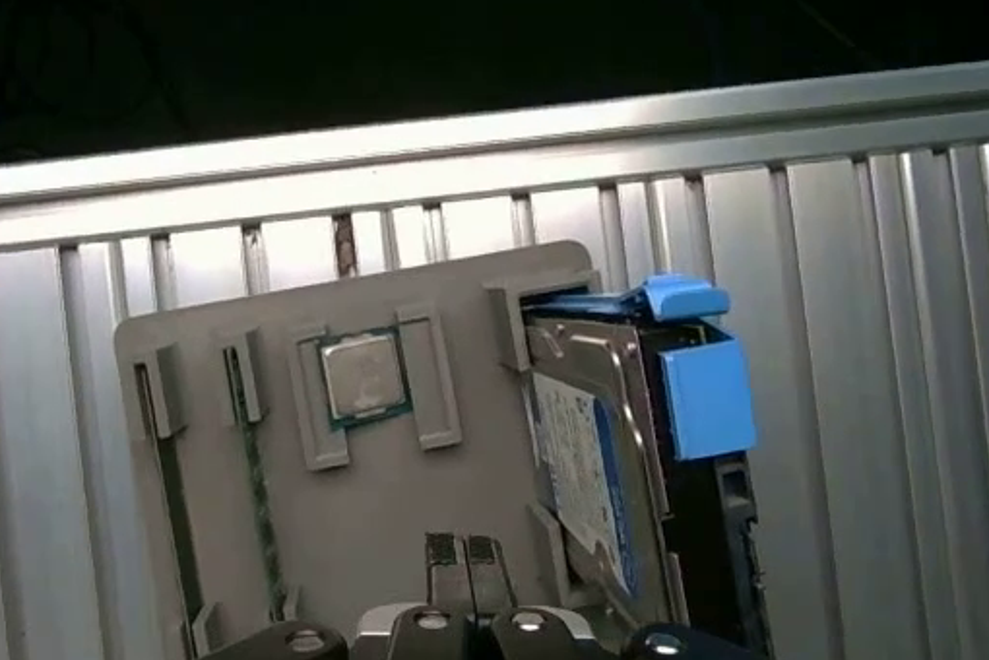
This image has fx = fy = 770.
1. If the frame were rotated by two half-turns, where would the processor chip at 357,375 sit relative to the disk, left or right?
left
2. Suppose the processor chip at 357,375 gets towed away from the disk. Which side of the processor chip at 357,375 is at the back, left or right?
right
